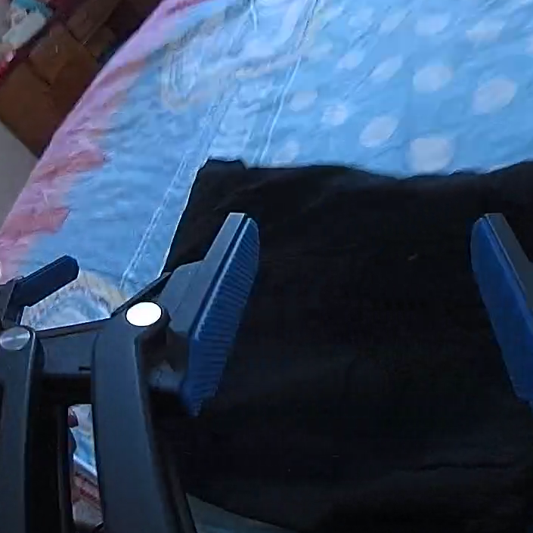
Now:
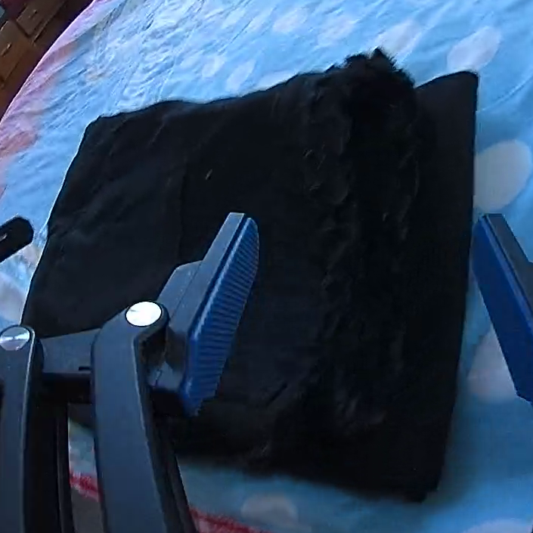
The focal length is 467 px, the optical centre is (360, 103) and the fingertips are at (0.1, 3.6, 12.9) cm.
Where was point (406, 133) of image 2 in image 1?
out of view
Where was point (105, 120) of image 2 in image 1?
[223, 168]
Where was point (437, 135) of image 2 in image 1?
out of view
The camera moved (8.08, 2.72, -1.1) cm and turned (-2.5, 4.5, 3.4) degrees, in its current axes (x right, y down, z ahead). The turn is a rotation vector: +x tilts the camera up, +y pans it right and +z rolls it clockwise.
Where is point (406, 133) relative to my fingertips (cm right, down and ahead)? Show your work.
Match in image 1: out of view, so can't triangulate
Depth by eye ≈ 18.7 cm
Right of the camera = (x - centre x) * depth / focal length = (406 - 360) * 18.7 / 467 = 1.8 cm
Down from the camera = (y - centre y) * depth / focal length = (133 - 103) * 18.7 / 467 = 1.2 cm
Offset = (right, down, depth) - fingertips = (1.8, 1.2, 18.7) - (0.1, 3.6, 12.9) = (1.7, -2.4, 5.8) cm
Is that point where the fingertips would close? no
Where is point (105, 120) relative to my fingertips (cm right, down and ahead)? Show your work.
Match in image 1: (223, 168)
Lens distortion: too large to triangulate
Depth by eye ≈ 30.4 cm
Right of the camera ≈ -18.6 cm
Down from the camera ≈ 1.2 cm
Offset = (right, down, depth) - fingertips = (-18.6, 1.2, 30.4) - (0.1, 3.6, 12.9) = (-18.7, -2.4, 17.5) cm
Is that point where the fingertips would close? no
